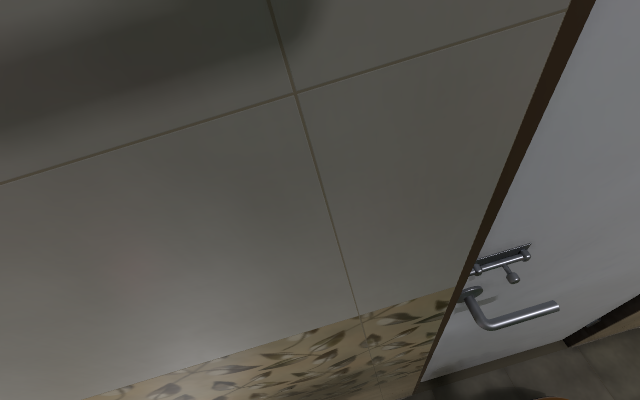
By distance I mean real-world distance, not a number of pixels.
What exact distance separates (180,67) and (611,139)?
32.1cm

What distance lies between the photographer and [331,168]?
0.161 metres

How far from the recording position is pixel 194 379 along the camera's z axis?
392 millimetres

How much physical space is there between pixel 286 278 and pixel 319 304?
73 millimetres

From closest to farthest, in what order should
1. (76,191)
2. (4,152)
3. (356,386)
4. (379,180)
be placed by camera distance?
1. (4,152)
2. (76,191)
3. (379,180)
4. (356,386)

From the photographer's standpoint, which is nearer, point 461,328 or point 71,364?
point 71,364

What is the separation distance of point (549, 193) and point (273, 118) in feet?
0.965

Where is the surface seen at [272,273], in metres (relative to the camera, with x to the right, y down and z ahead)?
(-0.035, 0.055, 0.231)

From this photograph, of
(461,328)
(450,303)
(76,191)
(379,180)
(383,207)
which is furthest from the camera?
(461,328)

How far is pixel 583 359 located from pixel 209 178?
5.269 feet

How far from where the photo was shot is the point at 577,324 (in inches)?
39.64

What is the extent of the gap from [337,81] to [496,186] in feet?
0.486

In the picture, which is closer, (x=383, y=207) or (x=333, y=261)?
(x=383, y=207)

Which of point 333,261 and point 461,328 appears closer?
point 333,261

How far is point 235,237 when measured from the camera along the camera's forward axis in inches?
7.38

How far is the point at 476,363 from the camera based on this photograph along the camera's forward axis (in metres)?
1.180

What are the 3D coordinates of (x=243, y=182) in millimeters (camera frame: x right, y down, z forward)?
(-38, -9, 155)

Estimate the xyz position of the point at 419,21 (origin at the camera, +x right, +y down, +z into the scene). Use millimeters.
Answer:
(37, -66, 114)

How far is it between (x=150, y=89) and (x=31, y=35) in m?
0.032

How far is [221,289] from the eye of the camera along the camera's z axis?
232mm

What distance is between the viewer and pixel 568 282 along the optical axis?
571 millimetres

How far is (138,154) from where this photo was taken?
129 millimetres

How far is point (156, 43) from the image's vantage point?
0.328 feet
